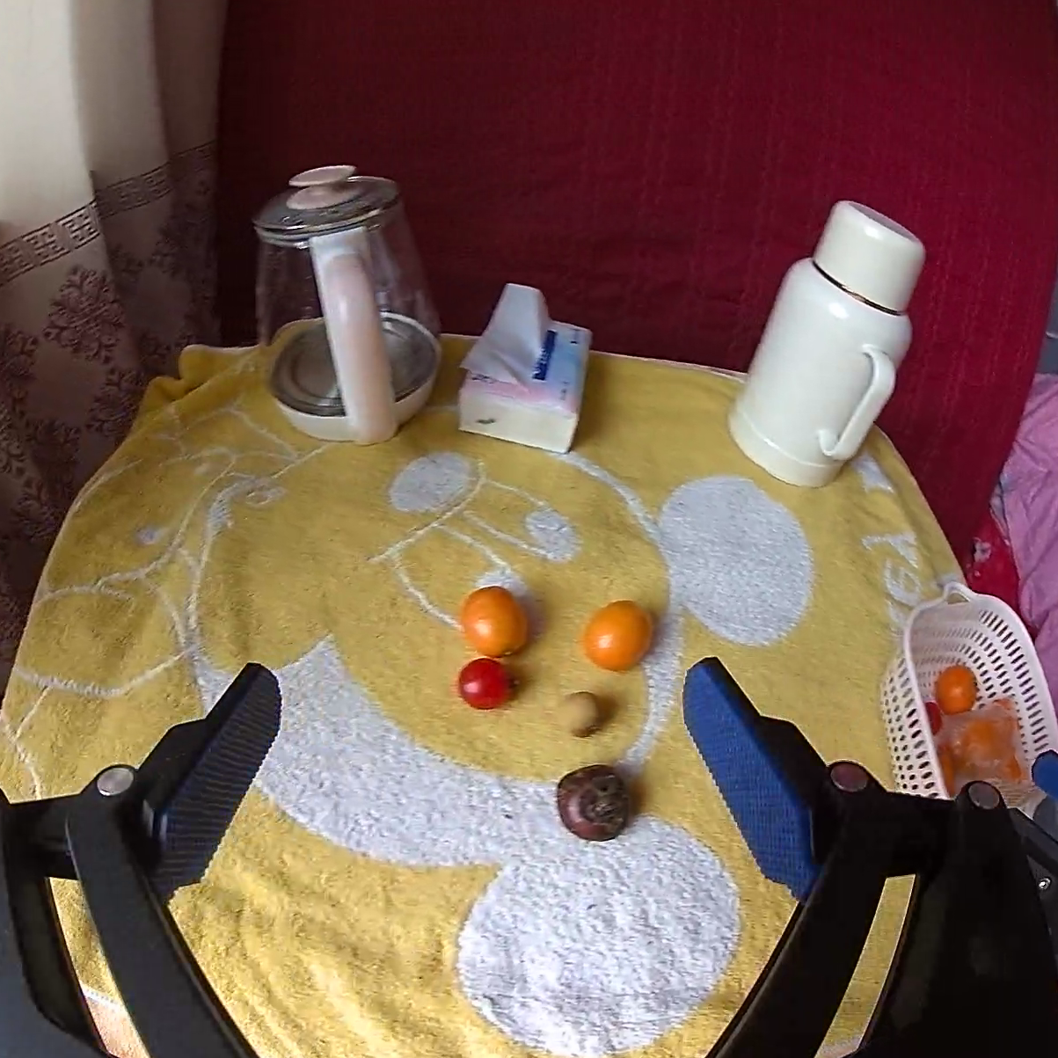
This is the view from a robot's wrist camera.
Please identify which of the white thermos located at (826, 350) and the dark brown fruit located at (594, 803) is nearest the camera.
the dark brown fruit
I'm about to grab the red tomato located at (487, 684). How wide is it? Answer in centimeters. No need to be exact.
3 cm
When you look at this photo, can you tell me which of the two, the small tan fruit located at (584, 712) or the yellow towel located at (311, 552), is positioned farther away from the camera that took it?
the yellow towel
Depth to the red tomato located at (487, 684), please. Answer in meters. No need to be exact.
0.28 m
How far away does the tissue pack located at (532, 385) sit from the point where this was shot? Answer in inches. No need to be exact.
16 in
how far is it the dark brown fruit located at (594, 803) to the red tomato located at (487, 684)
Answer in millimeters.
87 mm
